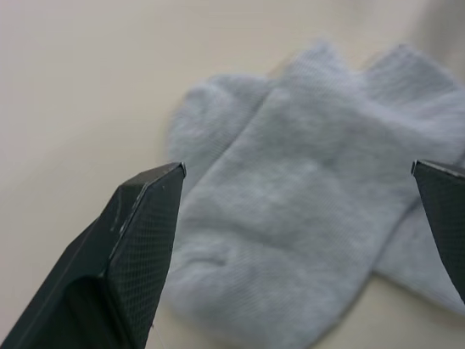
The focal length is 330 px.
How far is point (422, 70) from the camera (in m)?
0.167
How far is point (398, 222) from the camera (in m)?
0.137
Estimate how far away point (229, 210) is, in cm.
14.6
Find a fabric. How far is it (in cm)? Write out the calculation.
Position in the image: (298, 195)
Edges: (182, 314), (367, 70)
Span in the image = √((367 - 182)² + (314 - 70)²) = 306 px
Real span ≈ 14.1 cm
Distance = focal length · real span / span in the image = 330 · 14.1 / 306 = 15.2 cm
